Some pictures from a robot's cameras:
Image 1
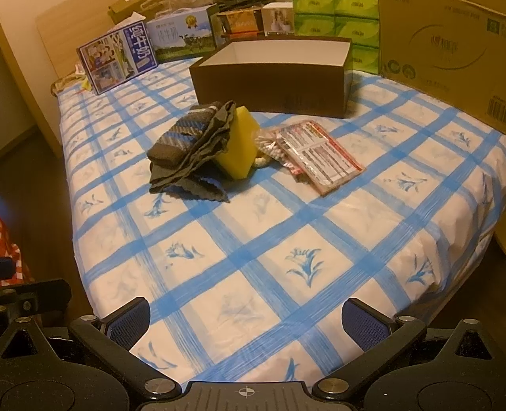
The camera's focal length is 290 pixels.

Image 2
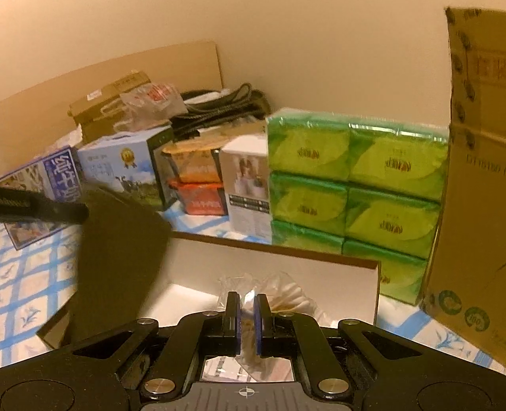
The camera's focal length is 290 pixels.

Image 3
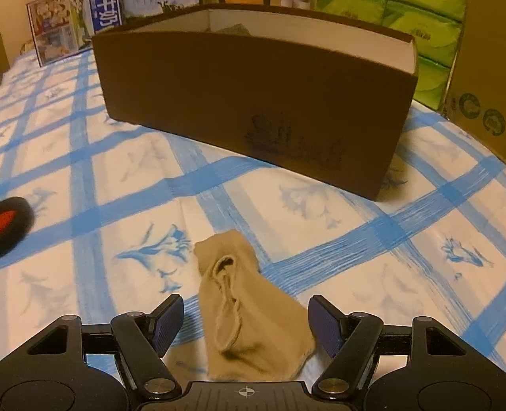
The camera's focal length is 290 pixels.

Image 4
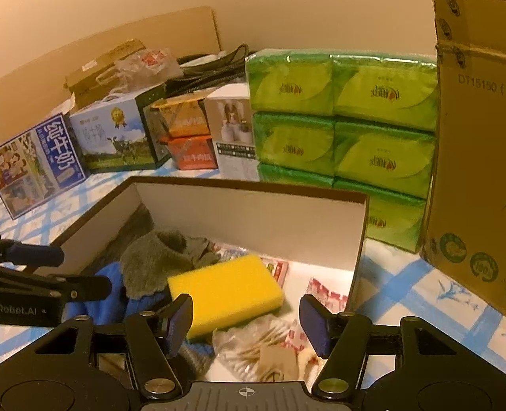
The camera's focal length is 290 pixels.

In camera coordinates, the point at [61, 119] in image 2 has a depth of 124.8 centimetres.
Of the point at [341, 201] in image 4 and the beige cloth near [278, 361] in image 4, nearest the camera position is the beige cloth near [278, 361] in image 4.
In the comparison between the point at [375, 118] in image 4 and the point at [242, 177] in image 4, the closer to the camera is the point at [375, 118] in image 4.
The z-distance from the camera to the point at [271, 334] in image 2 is 8.7 centimetres.
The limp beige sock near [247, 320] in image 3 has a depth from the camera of 15.1 centimetres.
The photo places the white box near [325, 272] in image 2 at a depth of 34.7 centimetres.
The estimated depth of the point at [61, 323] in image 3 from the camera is 7.4 centimetres.
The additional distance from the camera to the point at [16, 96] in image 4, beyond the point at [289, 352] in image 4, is 84.2 centimetres.
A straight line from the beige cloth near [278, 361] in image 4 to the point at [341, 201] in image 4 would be 17.1 centimetres long.
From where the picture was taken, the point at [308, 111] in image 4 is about 37.6 centimetres away.
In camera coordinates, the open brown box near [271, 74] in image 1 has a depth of 56.1 centimetres.
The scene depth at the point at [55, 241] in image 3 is 20.7 centimetres.
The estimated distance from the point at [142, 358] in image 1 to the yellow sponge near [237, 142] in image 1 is 33.7 centimetres.
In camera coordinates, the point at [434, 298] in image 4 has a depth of 28.8 centimetres.
